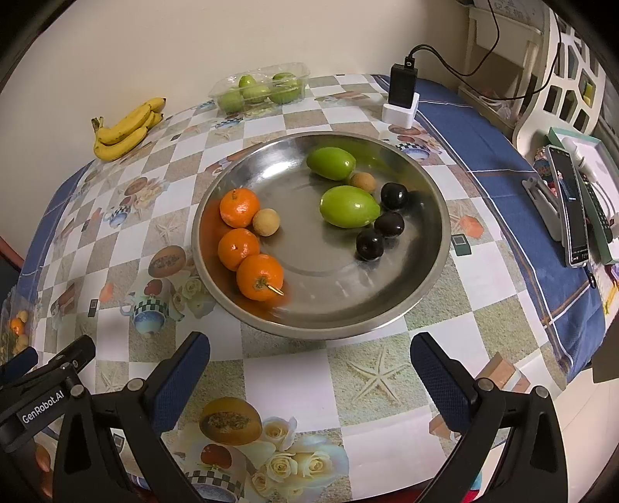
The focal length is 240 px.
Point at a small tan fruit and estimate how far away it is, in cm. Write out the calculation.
Position in the image: (265, 221)
Edges: (256, 212), (275, 232)
Size in the image = √((275 − 256)² + (232 − 212)²) = 28 px
Actual size ≈ 2.5 cm
Depth = focal length × actual size / size in the image = 240 × 2.5 / 28 = 21.4 cm
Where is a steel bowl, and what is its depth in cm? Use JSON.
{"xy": [441, 216], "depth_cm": 18.0}
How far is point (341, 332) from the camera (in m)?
0.145
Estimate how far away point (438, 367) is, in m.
0.075
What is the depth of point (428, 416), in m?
0.132
